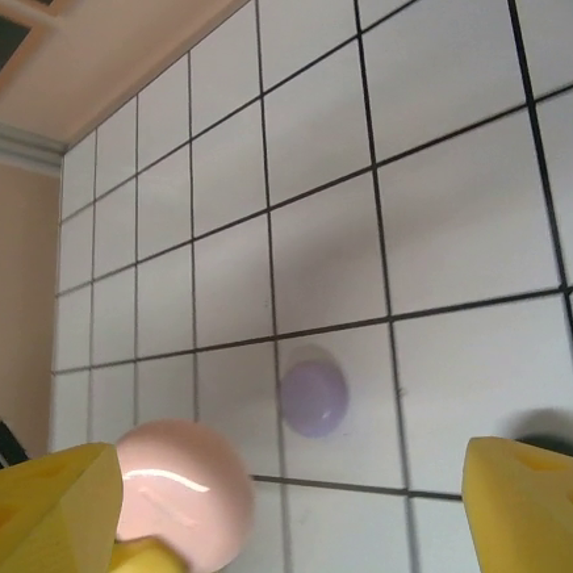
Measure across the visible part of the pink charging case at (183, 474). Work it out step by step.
True size ≈ 4.0 cm
Edge pixels: (183, 420), (185, 561)
Size in pixels = √((185 − 183)² + (561 − 420)²) = 141 px
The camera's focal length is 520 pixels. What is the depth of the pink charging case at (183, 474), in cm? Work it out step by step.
Distance = focal length × true size ÷ size in pixels = 520 × 4.0 ÷ 141 = 14.8 cm
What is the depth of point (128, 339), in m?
0.536
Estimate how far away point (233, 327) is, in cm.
42.1
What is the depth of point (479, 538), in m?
0.089
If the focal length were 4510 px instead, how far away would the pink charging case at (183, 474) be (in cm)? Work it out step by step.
Distance = focal length × true size ÷ size in pixels = 4510 × 4.0 ÷ 141 = 127.9 cm
